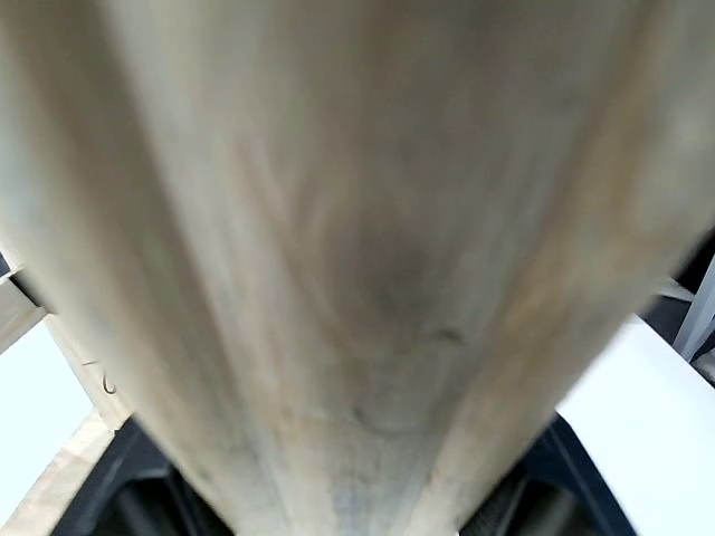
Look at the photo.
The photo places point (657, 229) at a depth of 5.8 centimeters.
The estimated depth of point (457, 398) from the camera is 6.3 centimeters.
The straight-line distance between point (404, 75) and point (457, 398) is 5.7 centimeters.
